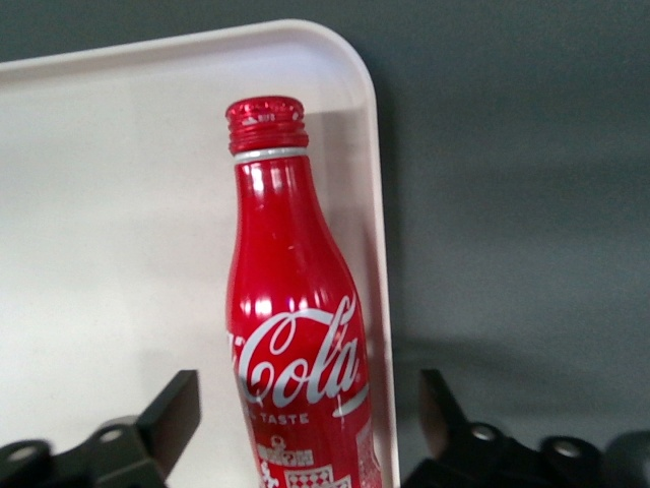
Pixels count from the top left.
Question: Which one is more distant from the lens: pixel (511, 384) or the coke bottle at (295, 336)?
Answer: pixel (511, 384)

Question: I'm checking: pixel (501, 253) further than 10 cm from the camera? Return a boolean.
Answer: true

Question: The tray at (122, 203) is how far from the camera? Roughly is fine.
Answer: 19 cm

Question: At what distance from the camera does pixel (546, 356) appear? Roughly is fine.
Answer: 17 cm

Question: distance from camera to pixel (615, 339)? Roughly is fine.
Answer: 16 cm

